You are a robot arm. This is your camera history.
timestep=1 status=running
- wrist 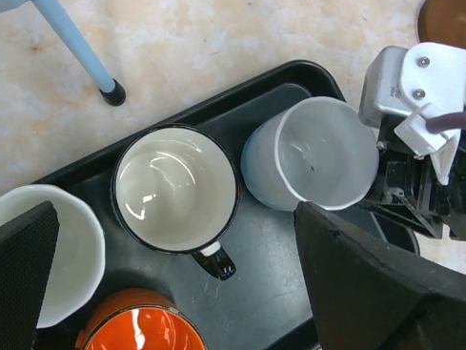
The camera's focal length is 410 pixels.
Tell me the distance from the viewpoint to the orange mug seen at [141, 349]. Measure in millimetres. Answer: 344 mm
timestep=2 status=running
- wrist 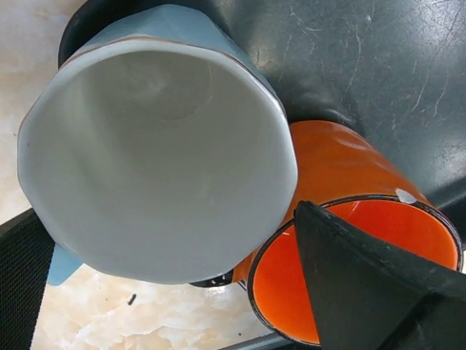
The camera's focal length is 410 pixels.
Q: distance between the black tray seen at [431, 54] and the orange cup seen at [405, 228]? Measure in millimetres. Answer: 92 mm
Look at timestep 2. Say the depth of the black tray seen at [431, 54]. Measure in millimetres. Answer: 228 mm
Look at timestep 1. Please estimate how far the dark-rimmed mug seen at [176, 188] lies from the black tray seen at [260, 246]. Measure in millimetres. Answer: 98 mm
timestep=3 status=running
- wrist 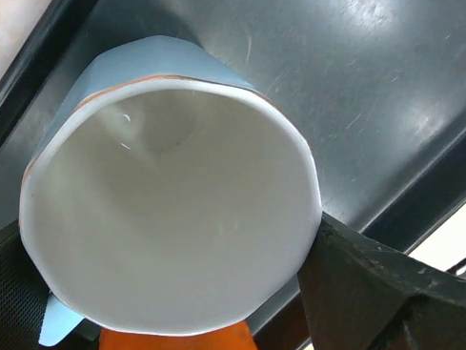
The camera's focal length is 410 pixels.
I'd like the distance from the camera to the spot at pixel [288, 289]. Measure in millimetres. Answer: 290 mm
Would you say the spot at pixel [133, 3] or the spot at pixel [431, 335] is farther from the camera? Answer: the spot at pixel [133, 3]
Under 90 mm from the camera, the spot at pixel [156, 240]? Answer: no
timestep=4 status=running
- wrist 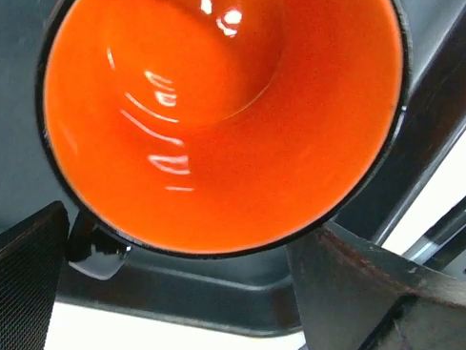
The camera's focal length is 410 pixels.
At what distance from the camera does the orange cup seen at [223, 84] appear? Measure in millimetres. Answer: 154 mm
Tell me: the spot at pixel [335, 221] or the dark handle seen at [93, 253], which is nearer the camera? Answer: the dark handle seen at [93, 253]
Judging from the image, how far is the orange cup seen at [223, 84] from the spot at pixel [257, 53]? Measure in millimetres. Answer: 17 mm
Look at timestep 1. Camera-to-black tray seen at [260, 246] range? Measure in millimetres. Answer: 396 mm
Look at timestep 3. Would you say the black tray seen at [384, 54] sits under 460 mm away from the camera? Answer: yes
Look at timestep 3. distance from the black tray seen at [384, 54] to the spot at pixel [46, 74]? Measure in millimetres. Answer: 175 mm
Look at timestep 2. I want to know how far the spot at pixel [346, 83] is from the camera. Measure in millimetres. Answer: 230 mm
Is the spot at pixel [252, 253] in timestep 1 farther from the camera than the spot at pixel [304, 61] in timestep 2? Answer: yes
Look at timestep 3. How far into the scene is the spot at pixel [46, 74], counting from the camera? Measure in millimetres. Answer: 186 mm
